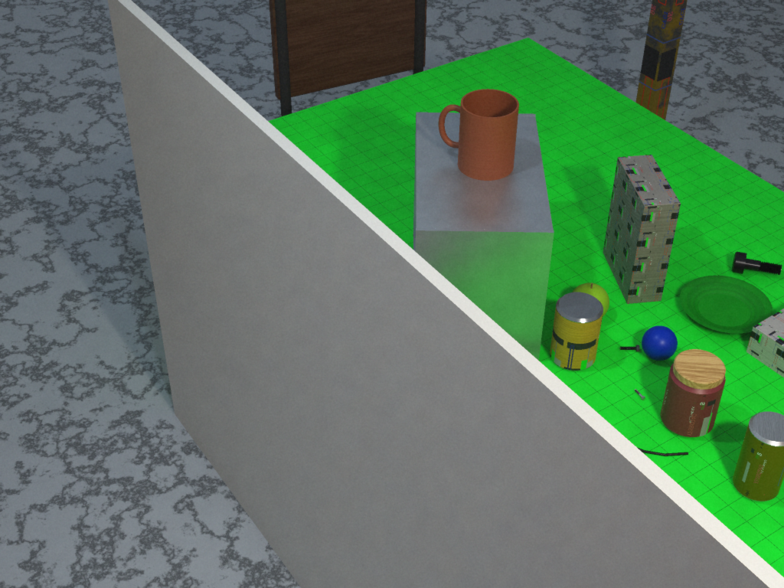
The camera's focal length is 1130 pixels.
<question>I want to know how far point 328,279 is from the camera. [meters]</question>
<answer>About 1.68 m</answer>
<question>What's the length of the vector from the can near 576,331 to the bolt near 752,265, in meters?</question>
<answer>About 0.44 m</answer>
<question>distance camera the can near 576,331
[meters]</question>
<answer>About 1.77 m</answer>
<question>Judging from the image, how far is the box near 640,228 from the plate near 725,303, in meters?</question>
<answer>About 0.23 m</answer>
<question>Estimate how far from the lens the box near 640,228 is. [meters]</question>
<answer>About 1.85 m</answer>
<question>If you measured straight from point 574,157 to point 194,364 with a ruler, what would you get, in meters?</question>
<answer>About 0.92 m</answer>
